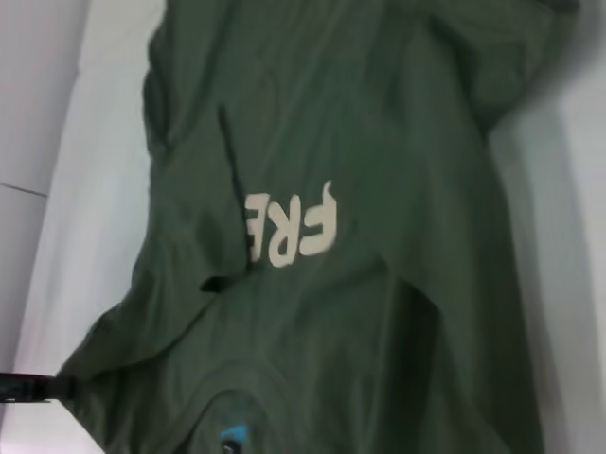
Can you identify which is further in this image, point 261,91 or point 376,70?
point 261,91

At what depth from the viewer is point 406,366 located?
0.295 m

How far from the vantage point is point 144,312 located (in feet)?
1.766

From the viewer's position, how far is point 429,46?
330 millimetres

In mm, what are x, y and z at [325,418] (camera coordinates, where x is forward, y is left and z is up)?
(330, -10, -108)

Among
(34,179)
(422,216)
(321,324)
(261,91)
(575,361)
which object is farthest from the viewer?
(34,179)

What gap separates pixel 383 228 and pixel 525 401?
115mm

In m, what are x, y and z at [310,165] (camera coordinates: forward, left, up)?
(0.403, -0.001, 0.046)

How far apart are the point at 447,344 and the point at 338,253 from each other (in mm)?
95

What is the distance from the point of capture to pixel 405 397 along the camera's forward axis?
0.291 metres

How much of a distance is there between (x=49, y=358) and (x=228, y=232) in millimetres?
470

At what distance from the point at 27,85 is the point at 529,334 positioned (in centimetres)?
100.0

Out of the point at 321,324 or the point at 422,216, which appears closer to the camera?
the point at 422,216

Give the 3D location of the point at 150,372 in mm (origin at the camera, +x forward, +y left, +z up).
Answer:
(518, 142, -128)

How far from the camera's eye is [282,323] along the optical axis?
1.257ft

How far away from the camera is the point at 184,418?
1.497 ft

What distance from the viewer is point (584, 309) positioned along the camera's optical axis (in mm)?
242

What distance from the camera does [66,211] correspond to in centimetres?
88.5

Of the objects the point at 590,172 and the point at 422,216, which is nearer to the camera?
the point at 590,172

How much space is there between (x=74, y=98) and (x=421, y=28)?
2.689 ft

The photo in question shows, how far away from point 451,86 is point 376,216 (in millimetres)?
81

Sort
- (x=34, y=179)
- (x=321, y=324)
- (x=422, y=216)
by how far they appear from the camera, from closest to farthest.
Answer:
(x=422, y=216) → (x=321, y=324) → (x=34, y=179)

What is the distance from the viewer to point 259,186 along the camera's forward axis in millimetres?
448
